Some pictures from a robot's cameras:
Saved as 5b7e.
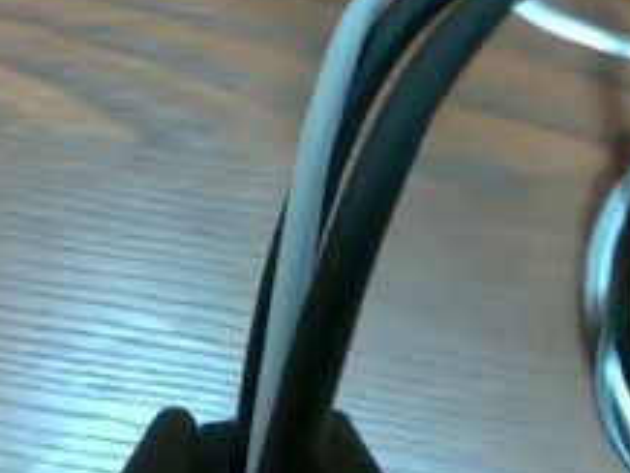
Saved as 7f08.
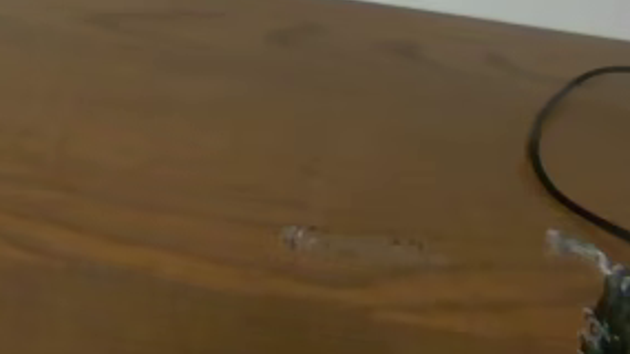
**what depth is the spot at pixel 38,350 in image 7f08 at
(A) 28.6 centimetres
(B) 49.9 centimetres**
(A) 28.6 centimetres

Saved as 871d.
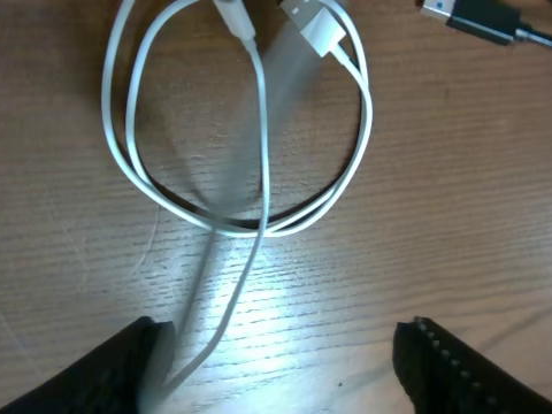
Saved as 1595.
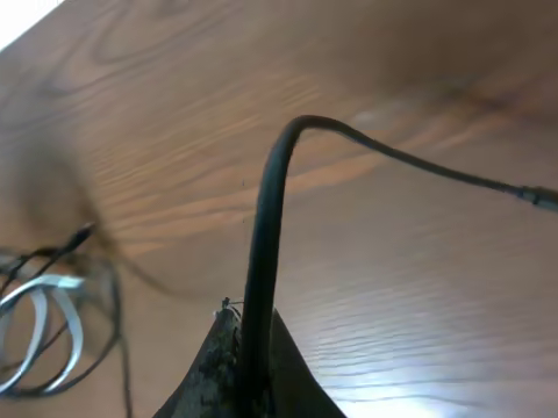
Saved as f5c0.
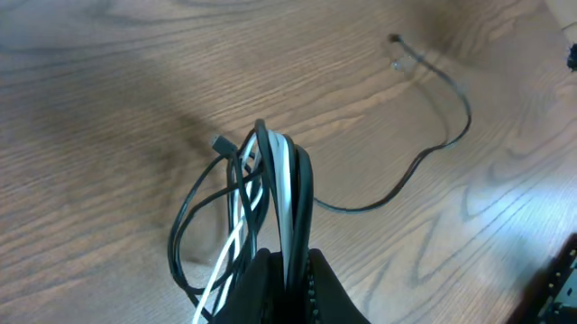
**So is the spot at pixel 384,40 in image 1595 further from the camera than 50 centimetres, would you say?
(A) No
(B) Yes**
(A) No

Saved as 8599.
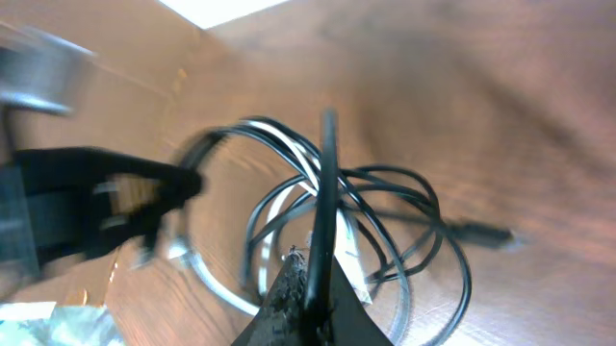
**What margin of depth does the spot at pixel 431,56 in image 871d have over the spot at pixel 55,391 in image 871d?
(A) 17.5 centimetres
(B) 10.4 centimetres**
(B) 10.4 centimetres

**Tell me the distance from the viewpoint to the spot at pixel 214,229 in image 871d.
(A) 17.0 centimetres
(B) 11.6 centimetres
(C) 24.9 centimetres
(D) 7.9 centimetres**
(A) 17.0 centimetres

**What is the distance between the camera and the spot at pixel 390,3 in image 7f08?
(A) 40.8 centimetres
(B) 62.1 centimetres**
(B) 62.1 centimetres

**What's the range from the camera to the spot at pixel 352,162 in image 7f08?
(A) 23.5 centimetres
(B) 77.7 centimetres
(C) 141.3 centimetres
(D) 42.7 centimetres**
(D) 42.7 centimetres

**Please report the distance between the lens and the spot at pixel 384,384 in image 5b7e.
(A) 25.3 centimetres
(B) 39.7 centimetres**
(A) 25.3 centimetres

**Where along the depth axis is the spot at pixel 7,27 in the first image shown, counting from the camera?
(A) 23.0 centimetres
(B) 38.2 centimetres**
(A) 23.0 centimetres

